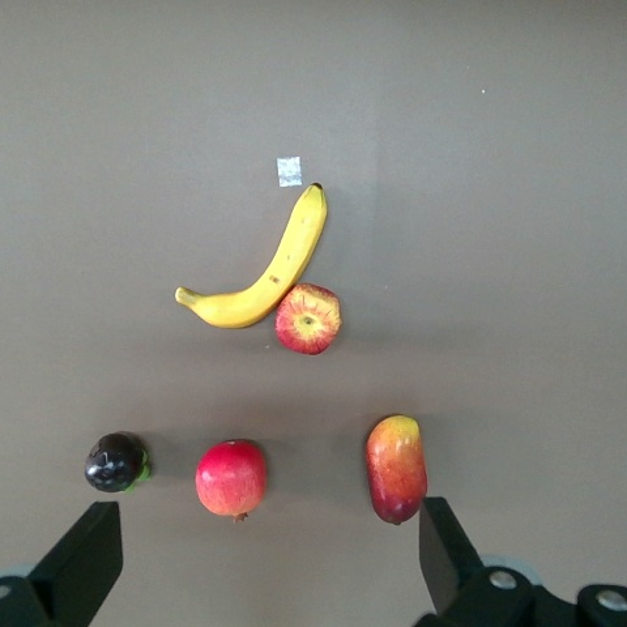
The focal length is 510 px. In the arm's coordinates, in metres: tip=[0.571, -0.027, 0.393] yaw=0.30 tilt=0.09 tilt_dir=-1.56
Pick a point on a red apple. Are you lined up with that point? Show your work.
Red apple: pixel (308, 320)
Spot straight below the gripper: (304, 322)
Gap right in the picture ≈ 0.005 m
Gap up in the picture ≈ 0.002 m
Picture right, in the arm's axes = (cos(yaw), sin(yaw)) = (cos(0.30), sin(0.30)) = (0.955, 0.296)
Picture up, in the arm's axes = (-sin(yaw), cos(yaw)) = (-0.296, 0.955)
Move = gap right × picture right + gap up × picture up = 0.005 × (0.955, 0.296) + 0.002 × (-0.296, 0.955) = (0.004, 0.003) m
Goal = tip + move = (0.571, -0.027) + (0.004, 0.003) = (0.575, -0.024) m
Length of the move = √(0.004² + 0.003²) = 0.005 m
Lined up (within 0.02 m)? 0.005 < 0.02, so yes
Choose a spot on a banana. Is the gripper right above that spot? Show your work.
Banana: pixel (237, 310)
Spot straight below the gripper: (304, 322)
Gap right in the picture ≈ -0.070 m
Gap up in the picture ≈ 0.009 m
Picture right, in the arm's axes = (cos(yaw), sin(yaw)) = (cos(0.30), sin(0.30)) = (0.955, 0.296)
Picture up, in the arm's axes = (-sin(yaw), cos(yaw)) = (-0.296, 0.955)
Move = gap right × picture right + gap up × picture up = -0.070 × (0.955, 0.296) + 0.009 × (-0.296, 0.955) = (-0.070, -0.012) m
Goal = tip + move = (0.571, -0.027) + (-0.070, -0.012) = (0.501, -0.039) m
Length of the move = √((-0.070)² + (-0.012)²) = 0.071 m
Lined up (within 0.02 m)? 0.071 ≥ 0.02, so no
